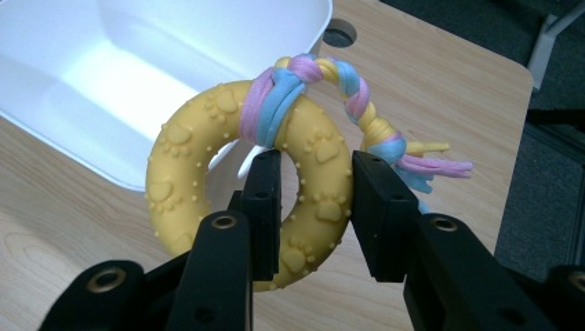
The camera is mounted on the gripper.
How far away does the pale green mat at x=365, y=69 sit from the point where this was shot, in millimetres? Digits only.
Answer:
Pale green mat not found
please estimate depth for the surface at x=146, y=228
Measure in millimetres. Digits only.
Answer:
272
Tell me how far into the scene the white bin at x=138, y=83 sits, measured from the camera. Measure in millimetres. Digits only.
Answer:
322
